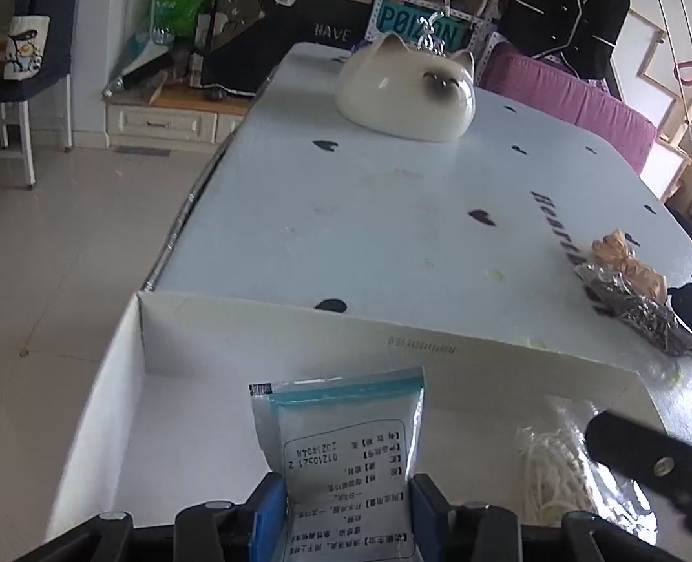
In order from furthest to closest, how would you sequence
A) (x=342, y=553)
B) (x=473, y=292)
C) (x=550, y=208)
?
(x=550, y=208), (x=473, y=292), (x=342, y=553)

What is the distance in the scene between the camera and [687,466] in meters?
0.101

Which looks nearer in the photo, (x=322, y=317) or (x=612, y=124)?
(x=322, y=317)

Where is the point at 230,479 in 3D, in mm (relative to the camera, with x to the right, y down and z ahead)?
(-50, 84, 190)

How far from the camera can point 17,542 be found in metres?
0.702

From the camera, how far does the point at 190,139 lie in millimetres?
1930

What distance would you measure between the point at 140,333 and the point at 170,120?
1925 millimetres

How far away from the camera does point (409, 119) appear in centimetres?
54.9

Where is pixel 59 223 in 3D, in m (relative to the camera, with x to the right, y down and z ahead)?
(-0.989, -0.242, 1.471)

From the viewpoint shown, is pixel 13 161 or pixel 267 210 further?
pixel 13 161

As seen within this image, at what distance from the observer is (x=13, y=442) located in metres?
0.866

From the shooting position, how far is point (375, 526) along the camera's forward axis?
0.132 m

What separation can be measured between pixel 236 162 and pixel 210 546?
1.267 ft

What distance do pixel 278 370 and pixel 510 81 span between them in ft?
5.635

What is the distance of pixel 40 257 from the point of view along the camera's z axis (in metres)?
1.331

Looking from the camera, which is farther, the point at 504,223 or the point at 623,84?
the point at 623,84

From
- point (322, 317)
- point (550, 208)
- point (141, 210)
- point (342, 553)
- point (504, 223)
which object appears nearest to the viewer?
point (342, 553)

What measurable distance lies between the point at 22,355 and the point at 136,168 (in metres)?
1.007

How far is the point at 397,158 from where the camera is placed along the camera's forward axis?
1.680 ft

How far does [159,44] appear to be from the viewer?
1.825 metres

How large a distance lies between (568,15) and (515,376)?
183.8cm

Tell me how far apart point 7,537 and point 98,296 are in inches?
28.73

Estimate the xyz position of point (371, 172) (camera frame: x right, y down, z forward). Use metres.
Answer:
(0.024, -0.108, 0.466)
